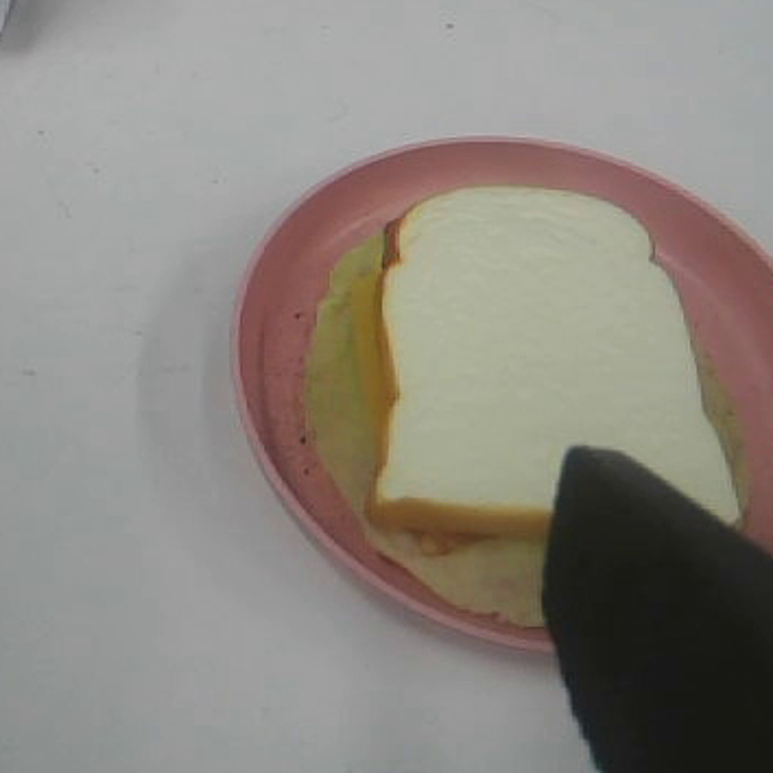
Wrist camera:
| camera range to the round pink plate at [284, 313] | 42 centimeters. |
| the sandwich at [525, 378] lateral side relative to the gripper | Right. |
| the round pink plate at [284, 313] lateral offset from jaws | Right 3 centimeters. |
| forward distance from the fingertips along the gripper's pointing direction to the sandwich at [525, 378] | 21 centimeters. |
